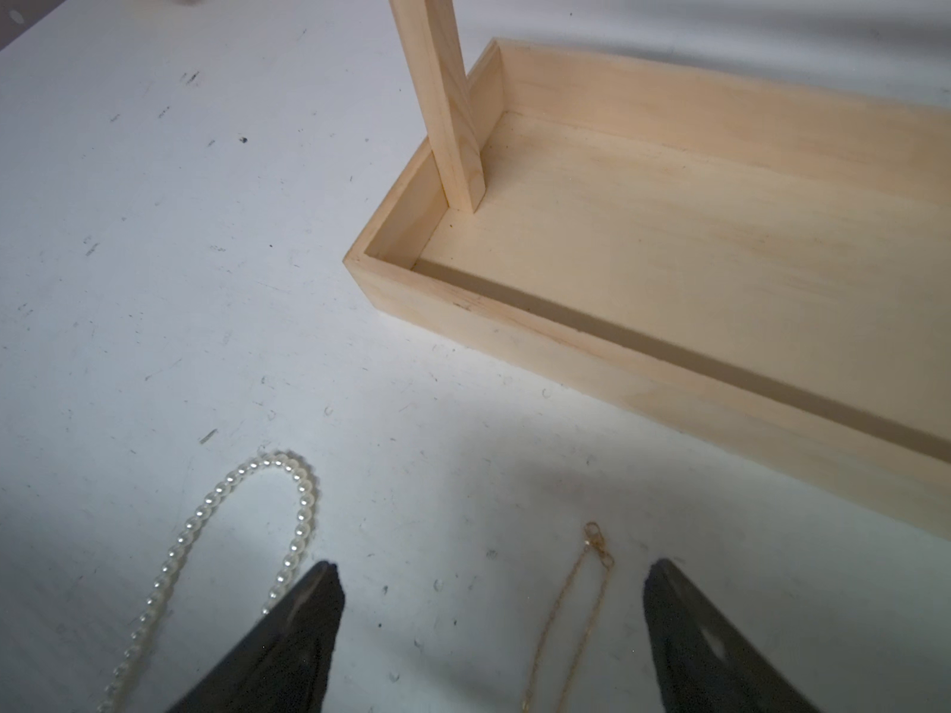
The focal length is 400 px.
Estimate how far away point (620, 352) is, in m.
0.137
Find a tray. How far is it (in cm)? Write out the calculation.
Pixel: (778, 263)
Opposite edges: (699, 436), (773, 82)
Size in pixels = √((773 − 699)² + (436 − 82)²) = 362 px
Real size ≈ 15.6 cm
Depth = focal length × real size / size in pixels = 400 × 15.6 / 362 = 17.2 cm
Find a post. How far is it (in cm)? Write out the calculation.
Pixel: (457, 132)
Opposite edges: (421, 108), (467, 96)
Size in pixels = √((467 − 421)² + (108 − 96)²) = 48 px
Real size ≈ 2.0 cm
Depth = focal length × real size / size in pixels = 400 × 2.0 / 48 = 16.7 cm
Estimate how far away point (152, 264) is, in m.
0.232
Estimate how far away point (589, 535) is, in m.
0.148
